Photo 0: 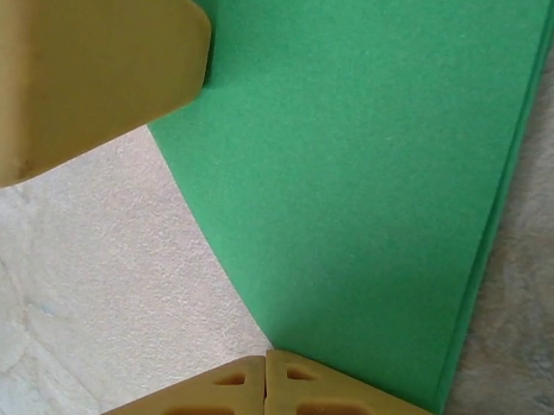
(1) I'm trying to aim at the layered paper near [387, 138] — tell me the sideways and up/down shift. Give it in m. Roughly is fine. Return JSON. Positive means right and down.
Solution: {"right_m": 0.02, "down_m": -0.05}
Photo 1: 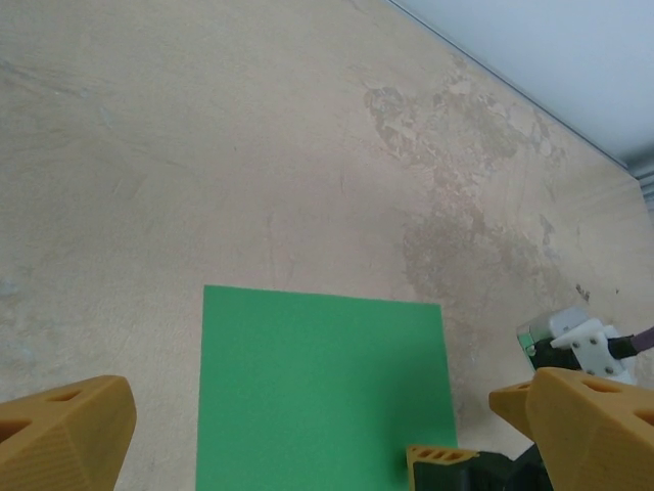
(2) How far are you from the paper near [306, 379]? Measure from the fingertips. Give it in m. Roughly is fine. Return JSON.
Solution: {"value_m": 0.16}
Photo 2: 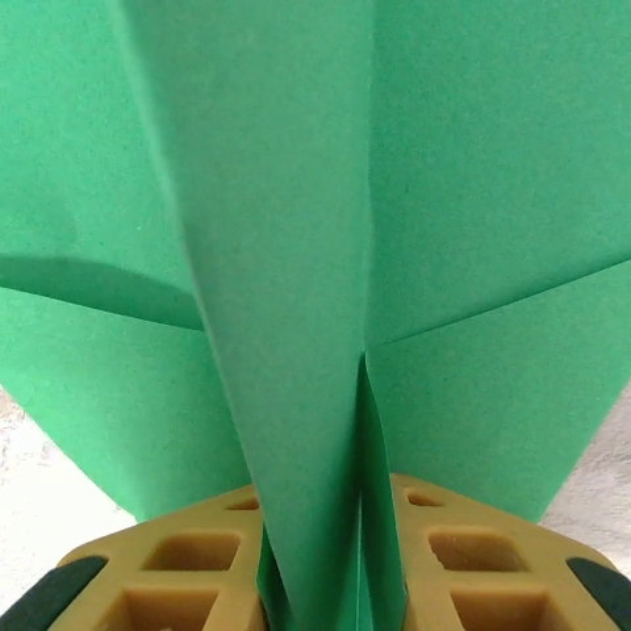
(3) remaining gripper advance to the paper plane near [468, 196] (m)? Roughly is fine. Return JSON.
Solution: {"value_m": 0.01}
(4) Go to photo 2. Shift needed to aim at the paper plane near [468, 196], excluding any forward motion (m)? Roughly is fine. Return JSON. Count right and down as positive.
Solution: {"right_m": 0.02, "down_m": -0.05}
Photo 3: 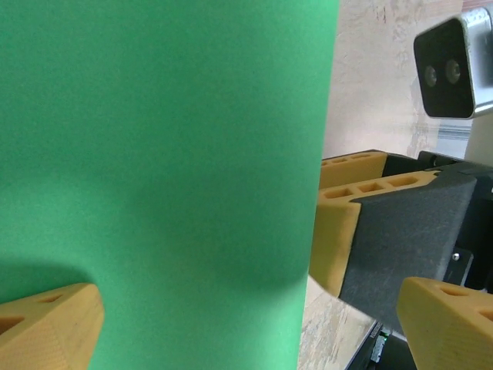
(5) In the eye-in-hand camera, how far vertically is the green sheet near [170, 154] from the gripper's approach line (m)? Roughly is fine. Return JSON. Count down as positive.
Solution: {"down_m": -0.04}
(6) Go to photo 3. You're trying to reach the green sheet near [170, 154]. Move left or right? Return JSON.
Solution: {"value": "left"}
